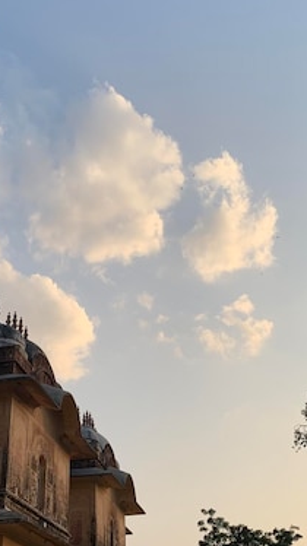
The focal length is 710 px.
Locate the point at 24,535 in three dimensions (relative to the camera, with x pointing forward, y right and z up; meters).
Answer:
(16.31, -3.01, -6.11)

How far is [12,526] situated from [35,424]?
13.1 feet

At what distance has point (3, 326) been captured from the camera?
19.9m

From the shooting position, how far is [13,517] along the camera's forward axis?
15.2 m

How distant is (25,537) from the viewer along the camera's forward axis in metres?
16.5

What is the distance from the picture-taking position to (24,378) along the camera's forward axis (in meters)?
17.2

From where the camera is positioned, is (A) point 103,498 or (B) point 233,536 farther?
(B) point 233,536

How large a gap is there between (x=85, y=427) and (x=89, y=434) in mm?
661

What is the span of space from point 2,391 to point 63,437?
14.0 ft

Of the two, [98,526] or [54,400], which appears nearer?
[54,400]

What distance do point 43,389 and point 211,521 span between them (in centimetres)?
2073

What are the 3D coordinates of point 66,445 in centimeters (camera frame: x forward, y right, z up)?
(2143, -265, -528)

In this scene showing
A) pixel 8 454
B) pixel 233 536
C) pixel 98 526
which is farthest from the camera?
pixel 233 536

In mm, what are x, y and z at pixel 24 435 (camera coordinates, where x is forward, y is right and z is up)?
(18005, -3317, -4186)

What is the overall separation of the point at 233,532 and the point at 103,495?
39.3 ft

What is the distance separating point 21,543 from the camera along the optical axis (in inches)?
654

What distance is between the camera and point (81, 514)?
24374 mm

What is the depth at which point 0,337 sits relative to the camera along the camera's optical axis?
63.9ft

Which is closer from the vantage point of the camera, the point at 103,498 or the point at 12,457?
the point at 12,457

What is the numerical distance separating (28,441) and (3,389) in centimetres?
181

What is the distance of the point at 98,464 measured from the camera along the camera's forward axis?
25599mm

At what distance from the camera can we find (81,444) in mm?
21744

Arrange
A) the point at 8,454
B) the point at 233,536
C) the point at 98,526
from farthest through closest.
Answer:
the point at 233,536
the point at 98,526
the point at 8,454
